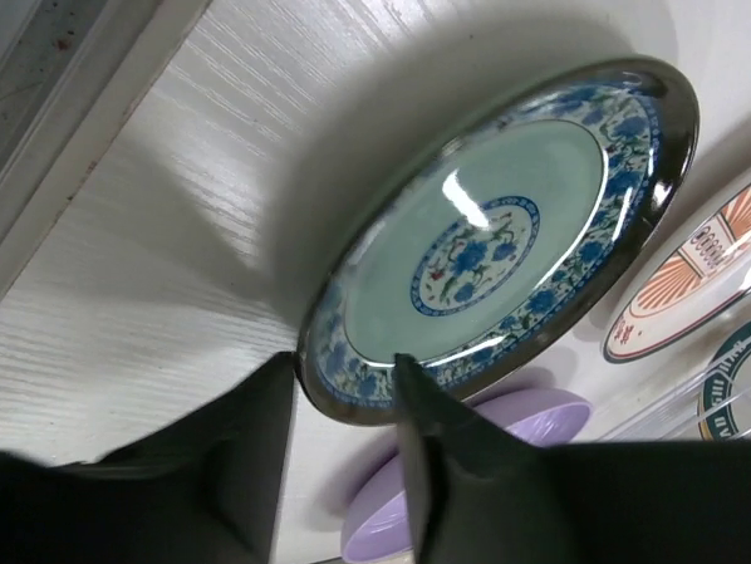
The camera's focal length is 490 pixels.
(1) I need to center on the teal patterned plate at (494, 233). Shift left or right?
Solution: Right
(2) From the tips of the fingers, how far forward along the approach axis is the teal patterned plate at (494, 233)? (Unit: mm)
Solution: 43 mm
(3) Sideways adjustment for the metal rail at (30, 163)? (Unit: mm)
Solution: Left: 58 mm
